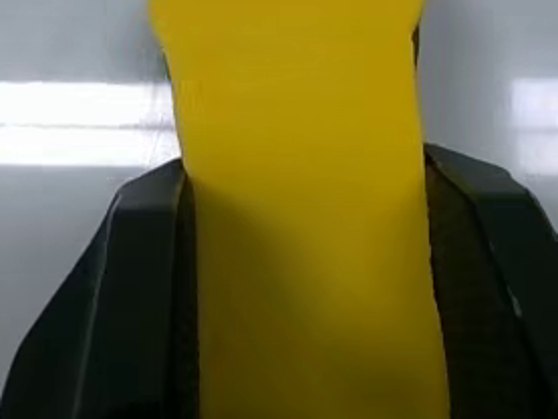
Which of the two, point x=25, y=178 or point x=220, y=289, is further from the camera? Point x=25, y=178
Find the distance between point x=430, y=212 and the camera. About 9.5 cm
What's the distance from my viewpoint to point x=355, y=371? About 9.4 cm
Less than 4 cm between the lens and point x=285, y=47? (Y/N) N
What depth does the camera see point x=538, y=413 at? About 6.7 cm
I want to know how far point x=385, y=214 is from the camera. About 9.3 cm
